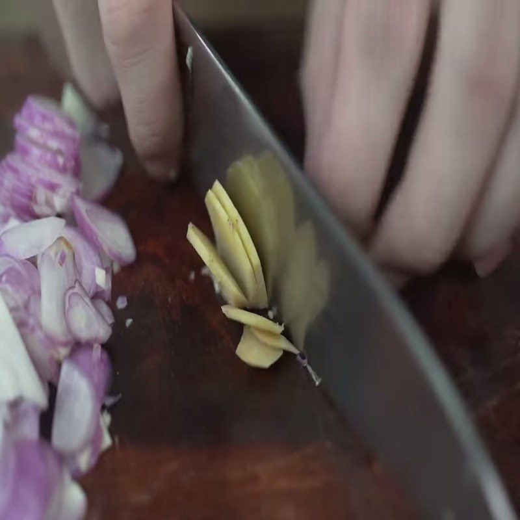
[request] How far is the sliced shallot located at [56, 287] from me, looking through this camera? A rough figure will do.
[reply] 10 inches
